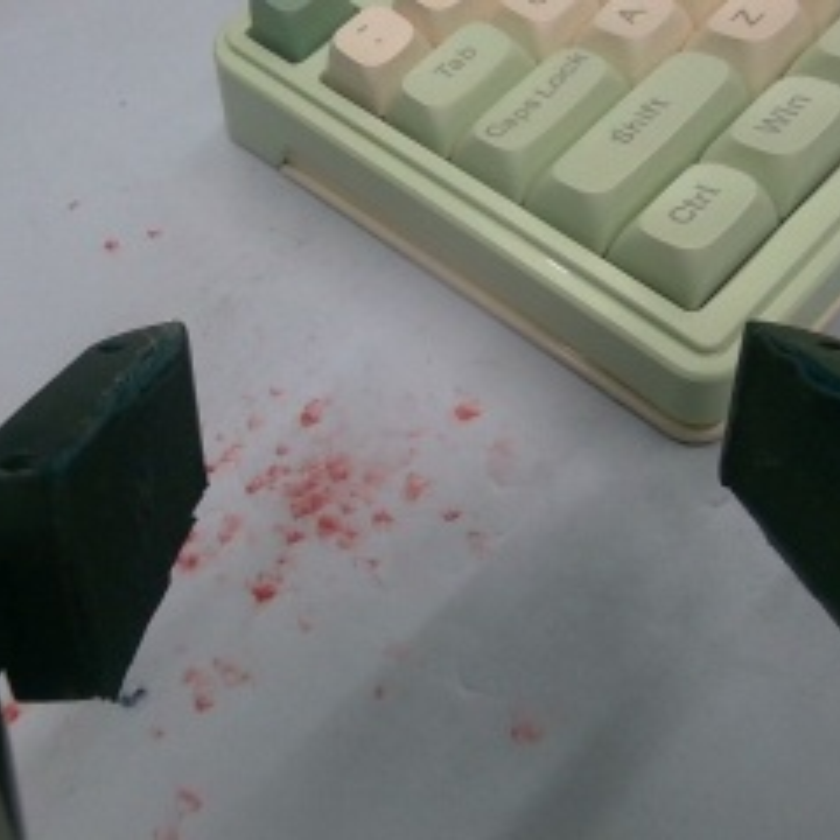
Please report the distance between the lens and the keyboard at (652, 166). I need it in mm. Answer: Maybe 127 mm.
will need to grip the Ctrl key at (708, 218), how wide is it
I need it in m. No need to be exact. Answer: 0.02 m, roughly.
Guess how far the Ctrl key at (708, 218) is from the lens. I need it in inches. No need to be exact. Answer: Looks like 5 in.
